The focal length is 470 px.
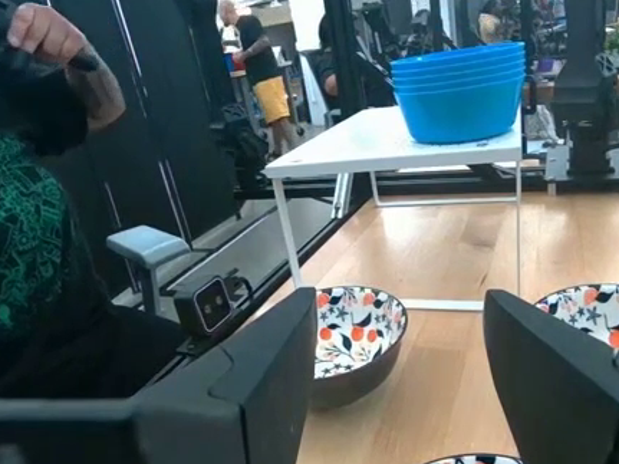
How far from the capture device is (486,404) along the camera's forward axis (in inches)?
12.48

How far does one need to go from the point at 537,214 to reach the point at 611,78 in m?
0.206

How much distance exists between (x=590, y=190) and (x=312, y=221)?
433 mm

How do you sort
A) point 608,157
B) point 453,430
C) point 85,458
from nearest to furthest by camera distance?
point 85,458, point 453,430, point 608,157

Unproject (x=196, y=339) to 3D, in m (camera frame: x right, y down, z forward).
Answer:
(-0.110, 0.107, 0.470)

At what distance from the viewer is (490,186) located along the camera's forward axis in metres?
0.754

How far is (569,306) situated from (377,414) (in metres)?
0.163

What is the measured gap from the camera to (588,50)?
0.584 metres

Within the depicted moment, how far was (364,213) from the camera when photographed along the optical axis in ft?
2.547

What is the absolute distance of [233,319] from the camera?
0.499 m

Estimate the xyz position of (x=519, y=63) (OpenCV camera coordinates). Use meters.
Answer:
(0.191, -0.153, 0.404)

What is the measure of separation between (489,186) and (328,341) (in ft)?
1.608

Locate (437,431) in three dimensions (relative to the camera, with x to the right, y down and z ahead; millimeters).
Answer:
(87, 136, 305)

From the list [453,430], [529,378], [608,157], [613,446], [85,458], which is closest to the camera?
[85,458]

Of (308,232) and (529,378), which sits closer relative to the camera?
(529,378)

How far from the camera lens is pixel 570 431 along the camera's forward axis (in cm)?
6.7

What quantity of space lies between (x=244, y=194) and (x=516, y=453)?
0.803 m

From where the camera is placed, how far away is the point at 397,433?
0.314 m

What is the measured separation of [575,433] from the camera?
0.217 feet

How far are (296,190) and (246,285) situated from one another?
1.382 ft

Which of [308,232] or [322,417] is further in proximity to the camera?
[308,232]

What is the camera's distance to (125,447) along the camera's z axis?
0.115 ft
